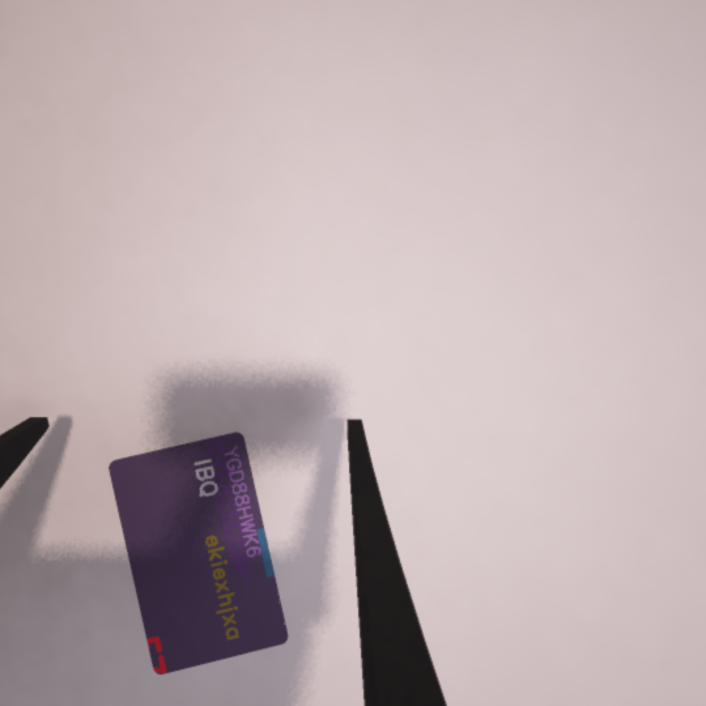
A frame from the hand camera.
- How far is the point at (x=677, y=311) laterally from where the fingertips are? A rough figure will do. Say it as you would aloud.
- right seven inches
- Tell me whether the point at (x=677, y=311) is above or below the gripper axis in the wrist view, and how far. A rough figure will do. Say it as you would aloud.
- up one inch
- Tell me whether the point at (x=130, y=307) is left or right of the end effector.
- left
